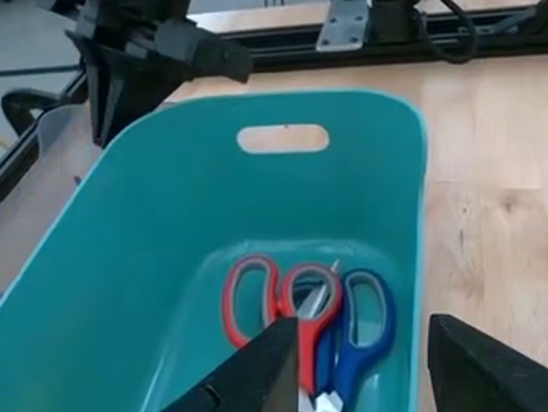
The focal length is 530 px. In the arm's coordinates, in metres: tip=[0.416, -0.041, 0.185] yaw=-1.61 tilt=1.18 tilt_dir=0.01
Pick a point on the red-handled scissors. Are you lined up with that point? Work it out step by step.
Red-handled scissors: at (308, 274)
Going straight down, the gripper lands: below the image
Gap right in the image ≈ -0.033 m
Gap up in the image ≈ 0.168 m
Image right, in the arm's axes = (cos(yaw), sin(yaw)) = (cos(-1.61), sin(-1.61)) = (-0.039, -0.999)
Image up, in the arm's axes = (-sin(yaw), cos(yaw)) = (0.999, -0.039)
Move = gap right · image right + gap up · image up = -0.033 · (-0.039, -0.999) + 0.168 · (0.999, -0.039) = (0.169, 0.026) m
Target = tip + move = (0.416, -0.041) + (0.169, 0.026) = (0.585, -0.015) m
Distance to move = √(0.169² + 0.026²) = 0.171 m
Lined up (within 0.02 m)? 0.171 ≥ 0.02, so no
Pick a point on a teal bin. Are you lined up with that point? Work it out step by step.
Teal bin: at (99, 341)
Going straight down, the gripper lands: below the image
Gap right in the image ≈ -0.152 m
Gap up in the image ≈ 0.114 m
Image right, in the arm's axes = (cos(yaw), sin(yaw)) = (cos(-1.61), sin(-1.61)) = (-0.039, -0.999)
Image up, in the arm's axes = (-sin(yaw), cos(yaw)) = (0.999, -0.039)
Move = gap right · image right + gap up · image up = -0.152 · (-0.039, -0.999) + 0.114 · (0.999, -0.039) = (0.120, 0.147) m
Target = tip + move = (0.416, -0.041) + (0.120, 0.147) = (0.536, 0.106) m
Distance to move = √(0.120² + 0.147²) = 0.190 m
Lined up (within 0.02 m)? 0.190 ≥ 0.02, so no
